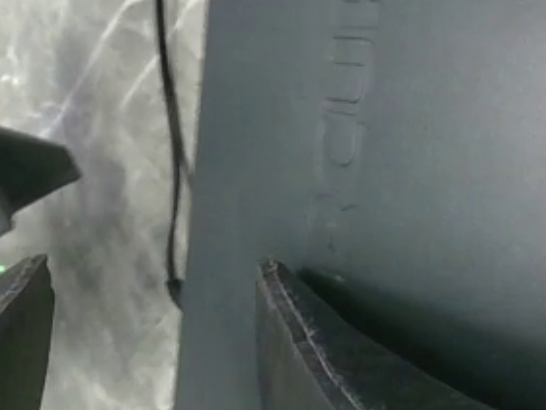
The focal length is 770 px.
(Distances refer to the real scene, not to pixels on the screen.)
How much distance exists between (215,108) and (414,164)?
0.197 feet

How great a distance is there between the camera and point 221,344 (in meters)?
0.17

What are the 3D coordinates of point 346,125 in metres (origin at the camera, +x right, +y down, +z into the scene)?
(0.013, -0.014, 0.138)

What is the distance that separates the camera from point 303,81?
0.15 m

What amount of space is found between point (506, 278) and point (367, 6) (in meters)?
0.05

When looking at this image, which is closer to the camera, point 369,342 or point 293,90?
point 369,342

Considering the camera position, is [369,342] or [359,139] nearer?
[369,342]

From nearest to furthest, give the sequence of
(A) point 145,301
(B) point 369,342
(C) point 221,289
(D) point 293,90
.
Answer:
1. (B) point 369,342
2. (D) point 293,90
3. (C) point 221,289
4. (A) point 145,301

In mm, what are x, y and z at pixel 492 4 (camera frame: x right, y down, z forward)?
(31, -29, 113)

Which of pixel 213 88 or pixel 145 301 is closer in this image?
pixel 213 88

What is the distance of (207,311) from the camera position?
0.578 ft

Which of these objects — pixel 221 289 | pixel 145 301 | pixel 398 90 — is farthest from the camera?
pixel 145 301

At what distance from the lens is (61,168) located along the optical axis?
25.6 centimetres

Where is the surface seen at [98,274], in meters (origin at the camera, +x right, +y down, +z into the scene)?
(-0.066, 0.026, 0.286)

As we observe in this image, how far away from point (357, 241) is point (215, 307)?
0.05m

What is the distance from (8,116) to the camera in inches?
14.63

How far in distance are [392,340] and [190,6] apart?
135 mm

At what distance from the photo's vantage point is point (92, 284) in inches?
11.49

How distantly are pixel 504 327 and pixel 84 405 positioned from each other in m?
0.23

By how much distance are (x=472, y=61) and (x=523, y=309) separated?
3.6 centimetres

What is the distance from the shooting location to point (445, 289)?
12.2 cm

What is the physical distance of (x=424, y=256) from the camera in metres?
0.12

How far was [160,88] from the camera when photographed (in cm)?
24.4
